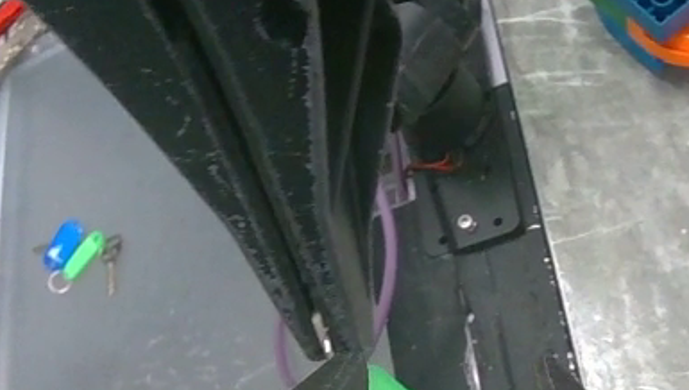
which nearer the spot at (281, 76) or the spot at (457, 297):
spot at (281, 76)
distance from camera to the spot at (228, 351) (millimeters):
584
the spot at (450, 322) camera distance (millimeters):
497
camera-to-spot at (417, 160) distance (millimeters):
550
